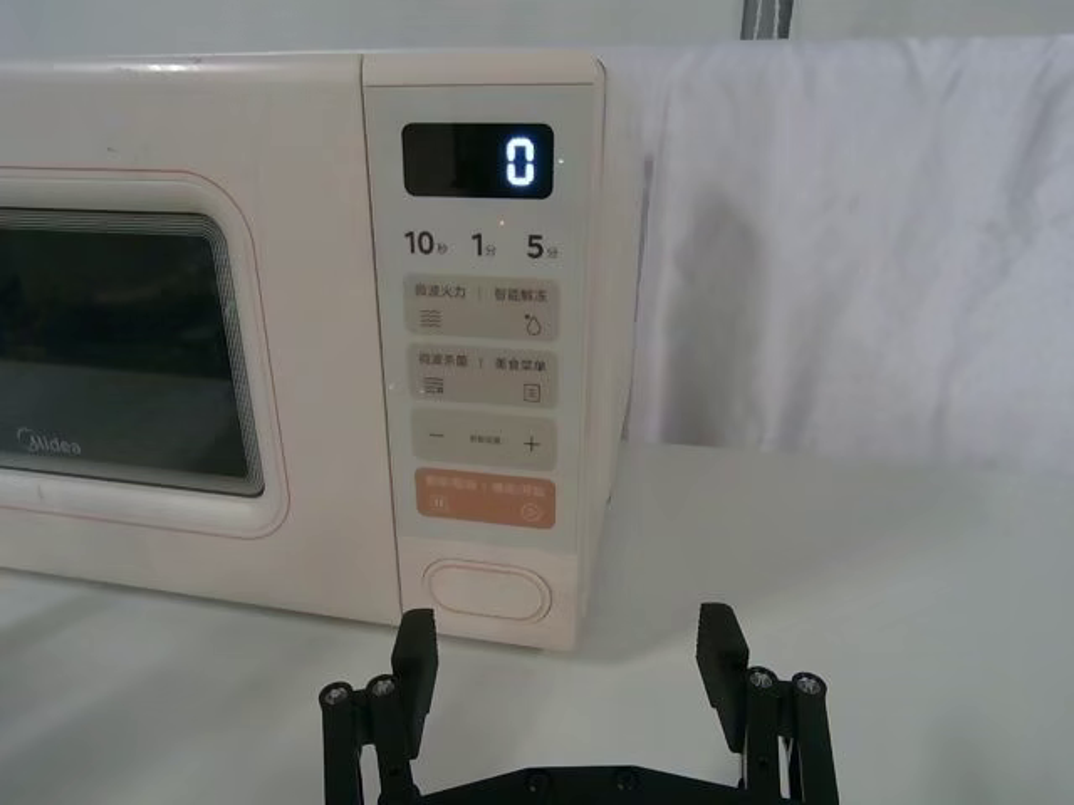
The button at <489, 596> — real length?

about 57mm

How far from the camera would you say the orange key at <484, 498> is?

about 272mm

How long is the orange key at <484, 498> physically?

about 58mm

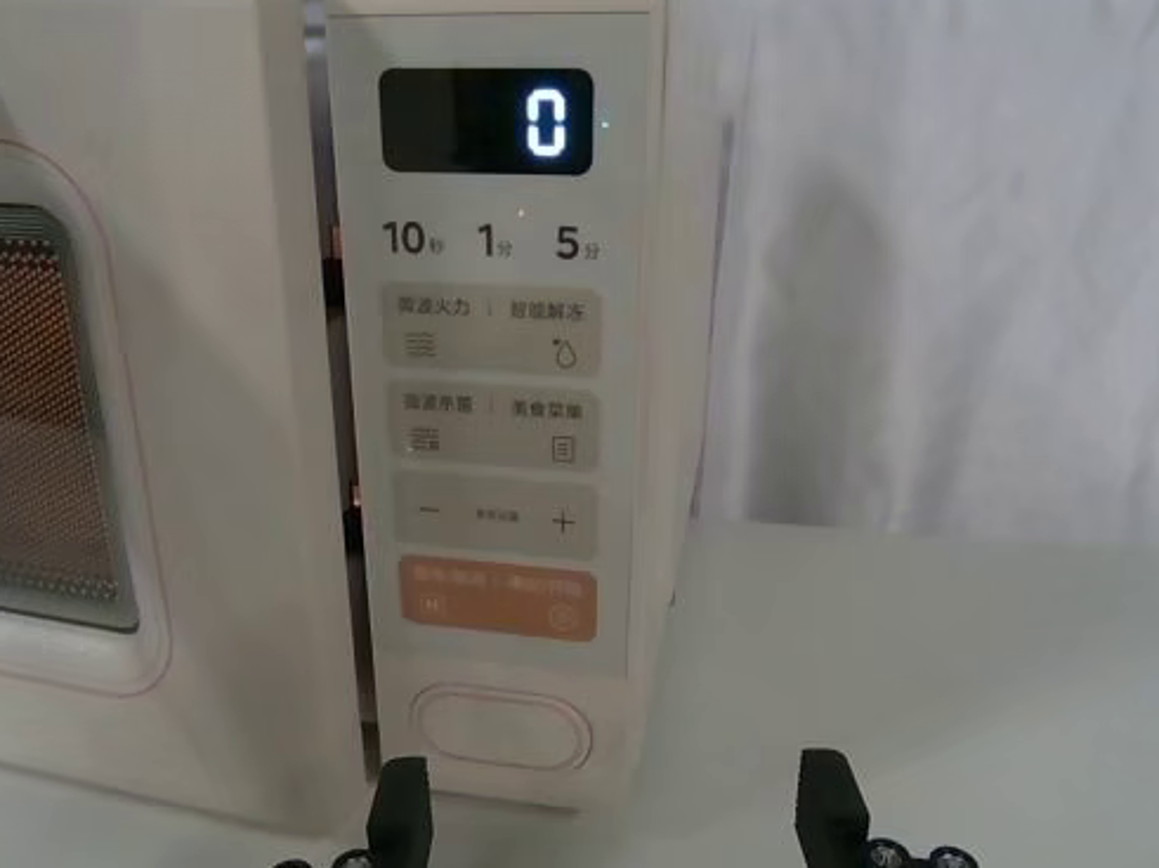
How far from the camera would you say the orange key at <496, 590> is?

about 271mm

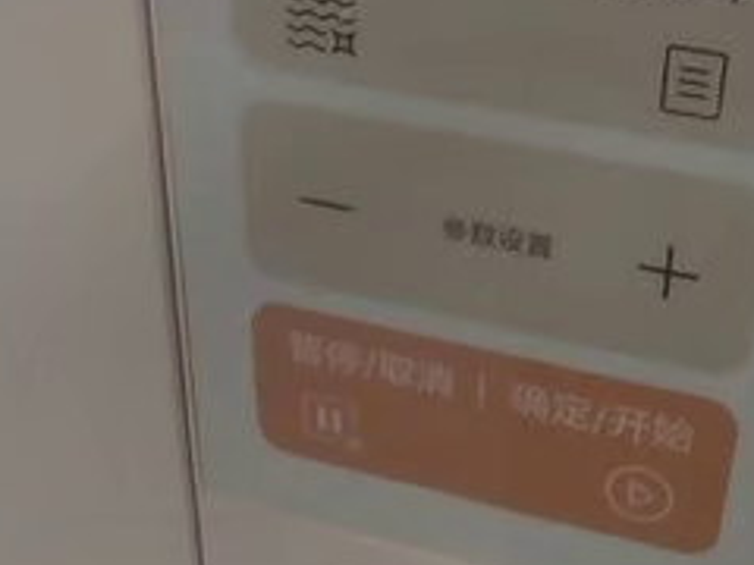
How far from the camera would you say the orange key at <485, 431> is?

about 148mm

